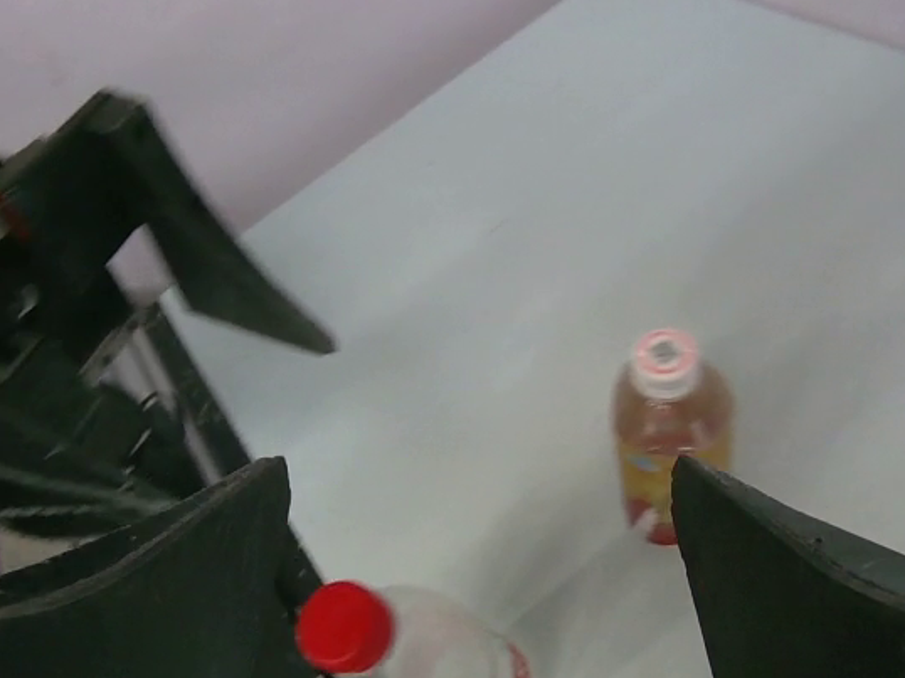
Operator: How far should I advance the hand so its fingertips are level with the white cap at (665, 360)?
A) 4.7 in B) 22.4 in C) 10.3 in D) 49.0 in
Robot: A)
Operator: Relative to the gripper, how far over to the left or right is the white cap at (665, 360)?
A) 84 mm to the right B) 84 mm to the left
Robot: A)
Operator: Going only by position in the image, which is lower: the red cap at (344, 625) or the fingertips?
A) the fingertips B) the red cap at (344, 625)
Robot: B)
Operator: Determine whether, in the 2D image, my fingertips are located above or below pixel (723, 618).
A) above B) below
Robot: A)
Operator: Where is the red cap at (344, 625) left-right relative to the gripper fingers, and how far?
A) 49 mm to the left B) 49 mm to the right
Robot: A)
